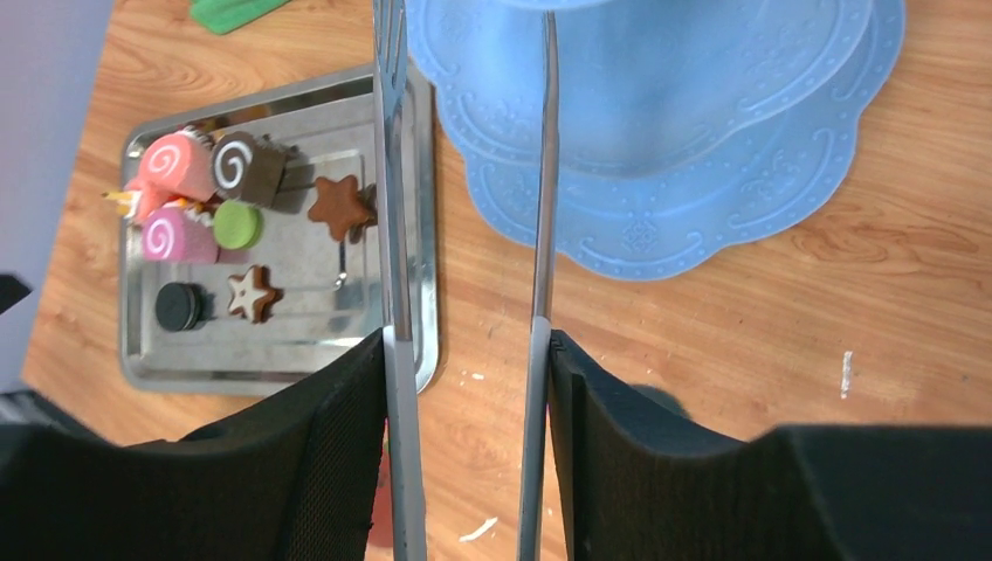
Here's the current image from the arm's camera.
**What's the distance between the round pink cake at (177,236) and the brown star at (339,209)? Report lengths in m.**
The distance is about 0.156 m.

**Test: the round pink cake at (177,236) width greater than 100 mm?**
No

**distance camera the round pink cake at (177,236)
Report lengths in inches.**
About 16.6 in.

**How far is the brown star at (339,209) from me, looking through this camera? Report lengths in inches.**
Its depth is about 15.1 in.

